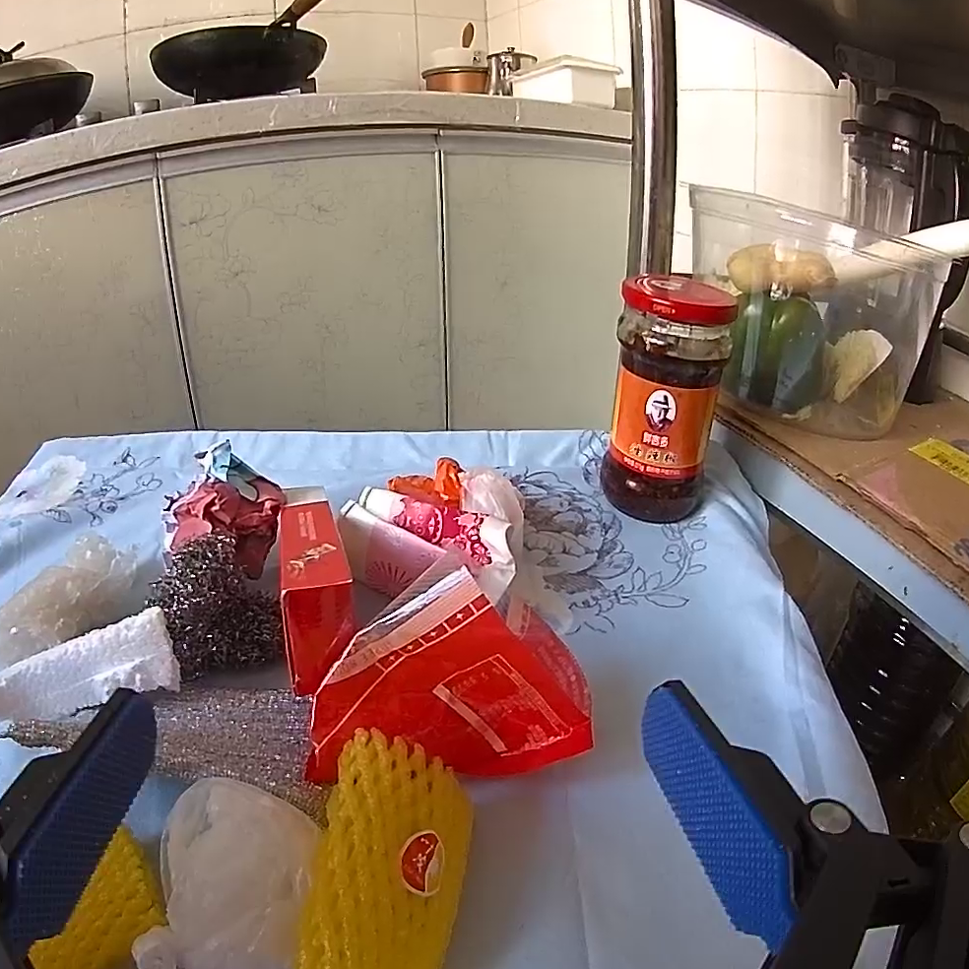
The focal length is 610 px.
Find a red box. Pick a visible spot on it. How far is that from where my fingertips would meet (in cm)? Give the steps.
Where the fingertips would meet: at (403, 683), depth: about 12.9 cm
Red box: at (317, 580), depth: about 19.6 cm
Forward = object depth - fingertip depth = 19.6 - 12.9 = 6.7 cm
Right of the fingertips: about -2.7 cm
Down from the fingertips: about -1.6 cm
Straight-line distance = sqrt(forward^2 + right^2 + down^2) = sqrt(6.7^2 + (-2.7)^2 + (-1.6)^2) = 7.4 cm
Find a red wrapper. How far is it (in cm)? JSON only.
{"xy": [448, 674], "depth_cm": 19.0}
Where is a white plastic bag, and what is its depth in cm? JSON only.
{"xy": [235, 847], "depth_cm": 13.8}
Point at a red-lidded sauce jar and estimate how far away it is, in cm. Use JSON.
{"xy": [673, 331], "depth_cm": 27.7}
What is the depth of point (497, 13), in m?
1.05
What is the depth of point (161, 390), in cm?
80.2
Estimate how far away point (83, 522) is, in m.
0.36
